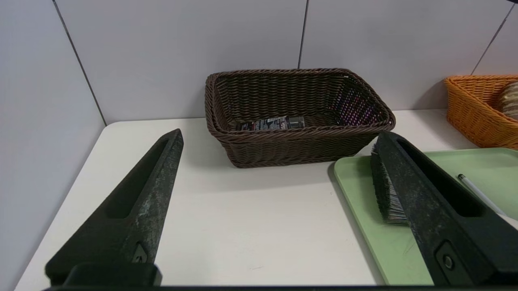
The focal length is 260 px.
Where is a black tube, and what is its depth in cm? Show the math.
Pixel: (270, 123)
Edge pixels: (237, 125), (304, 122)
Span in pixels = sqrt((304 - 237)^2 + (125 - 122)^2) = 67 px
Real span ≈ 13.9 cm
Depth = focal length * real span / span in pixels = 260 * 13.9 / 67 = 53.9 cm
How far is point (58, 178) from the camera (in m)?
0.384
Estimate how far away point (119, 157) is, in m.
0.466
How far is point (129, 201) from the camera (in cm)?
7.8
